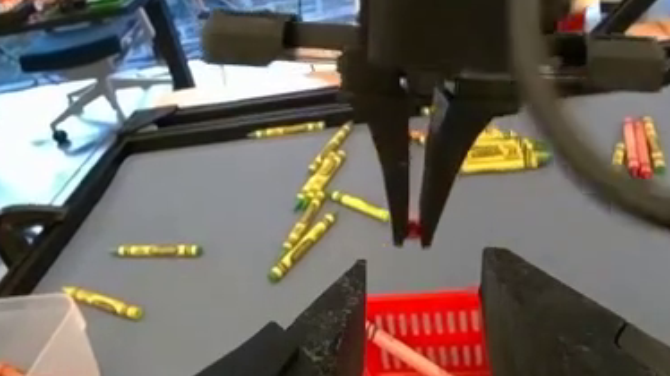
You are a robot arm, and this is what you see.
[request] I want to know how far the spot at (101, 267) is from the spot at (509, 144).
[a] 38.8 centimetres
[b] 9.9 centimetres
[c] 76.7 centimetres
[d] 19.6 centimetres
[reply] a
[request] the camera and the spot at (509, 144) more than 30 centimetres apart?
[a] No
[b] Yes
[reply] b
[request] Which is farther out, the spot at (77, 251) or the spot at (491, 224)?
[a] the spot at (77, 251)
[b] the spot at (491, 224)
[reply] a
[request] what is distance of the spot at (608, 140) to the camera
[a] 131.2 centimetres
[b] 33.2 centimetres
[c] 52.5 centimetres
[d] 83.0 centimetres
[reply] c
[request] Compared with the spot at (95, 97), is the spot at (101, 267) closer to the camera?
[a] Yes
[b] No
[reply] a
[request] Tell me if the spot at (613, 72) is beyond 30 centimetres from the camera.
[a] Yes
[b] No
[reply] b
